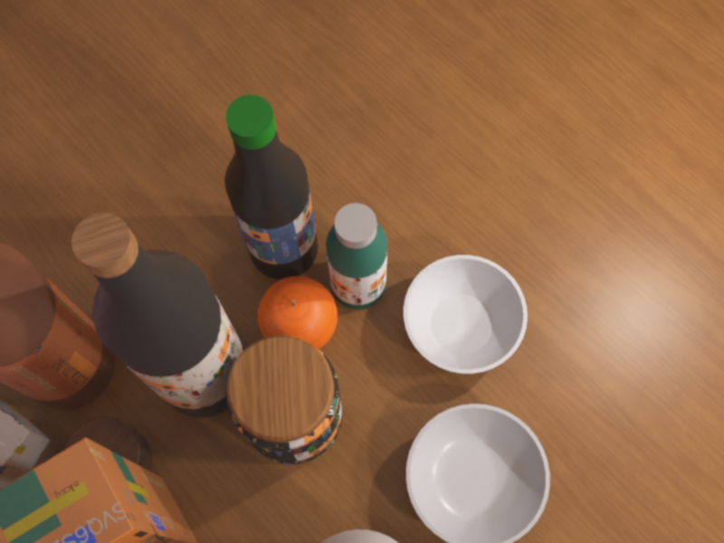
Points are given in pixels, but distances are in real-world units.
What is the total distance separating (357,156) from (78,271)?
0.264 m

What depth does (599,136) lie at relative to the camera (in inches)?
32.10

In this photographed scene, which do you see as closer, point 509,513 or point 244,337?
point 509,513

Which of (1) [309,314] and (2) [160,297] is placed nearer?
(2) [160,297]

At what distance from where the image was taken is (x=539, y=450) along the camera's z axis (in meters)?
0.693

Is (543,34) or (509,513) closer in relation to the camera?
(509,513)

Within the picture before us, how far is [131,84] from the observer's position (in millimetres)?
838

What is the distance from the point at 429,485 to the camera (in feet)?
2.316

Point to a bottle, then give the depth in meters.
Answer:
(269,192), 0.624 meters

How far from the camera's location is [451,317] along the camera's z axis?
29.77 inches

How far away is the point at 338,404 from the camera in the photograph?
65.1 centimetres

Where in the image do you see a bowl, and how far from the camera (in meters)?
[478, 475], 0.713 meters

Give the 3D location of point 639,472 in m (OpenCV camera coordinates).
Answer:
(0.220, 0.160, 0.716)

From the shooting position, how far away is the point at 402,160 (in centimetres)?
80.9

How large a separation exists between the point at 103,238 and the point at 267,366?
201mm

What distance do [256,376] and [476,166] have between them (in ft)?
0.983

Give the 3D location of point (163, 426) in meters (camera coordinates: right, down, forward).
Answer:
(-0.161, 0.126, 0.732)

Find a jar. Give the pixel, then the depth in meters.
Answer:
(285, 399), 0.626 meters

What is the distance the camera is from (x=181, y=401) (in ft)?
2.197

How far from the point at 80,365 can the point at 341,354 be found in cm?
20.8
